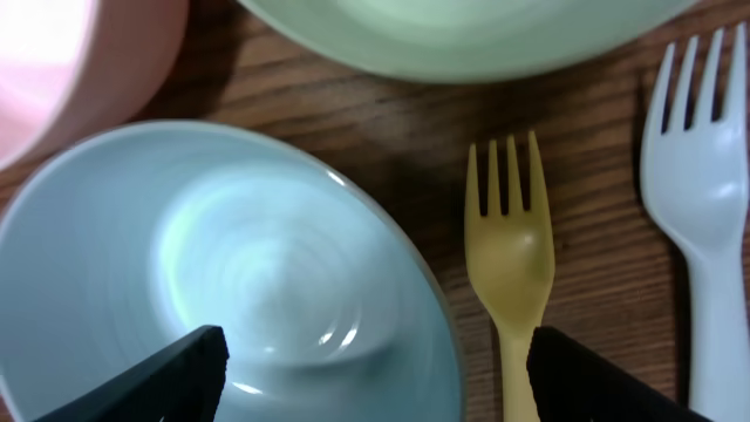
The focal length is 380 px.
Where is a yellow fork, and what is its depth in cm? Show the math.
Location: (509, 239)
Edges: (471, 283), (554, 274)
Span in the image = √((554 − 471)² + (283 − 274)²) = 83 px
Real span ≈ 2.4 cm
Distance = focal length × real span / span in the image = 380 × 2.4 / 83 = 11.0 cm
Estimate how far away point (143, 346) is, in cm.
13.1
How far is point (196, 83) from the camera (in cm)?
12.1
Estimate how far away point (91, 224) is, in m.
0.106
